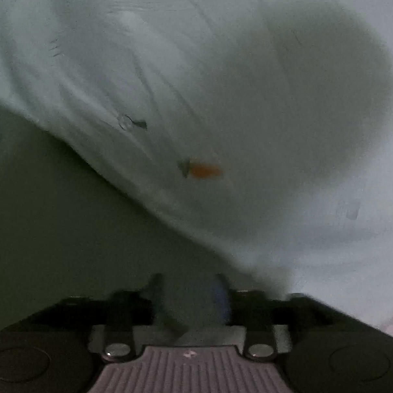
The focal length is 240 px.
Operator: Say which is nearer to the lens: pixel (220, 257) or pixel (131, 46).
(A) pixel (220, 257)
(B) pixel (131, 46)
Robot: (B) pixel (131, 46)
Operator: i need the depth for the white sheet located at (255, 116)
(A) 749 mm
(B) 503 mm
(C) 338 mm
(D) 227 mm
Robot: (C) 338 mm
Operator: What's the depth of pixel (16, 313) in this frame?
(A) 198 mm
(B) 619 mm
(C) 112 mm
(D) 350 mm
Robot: (A) 198 mm
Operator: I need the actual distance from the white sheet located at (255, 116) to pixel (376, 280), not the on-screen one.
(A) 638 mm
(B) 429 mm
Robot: (A) 638 mm
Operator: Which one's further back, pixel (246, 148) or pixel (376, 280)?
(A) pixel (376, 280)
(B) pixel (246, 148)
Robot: (A) pixel (376, 280)
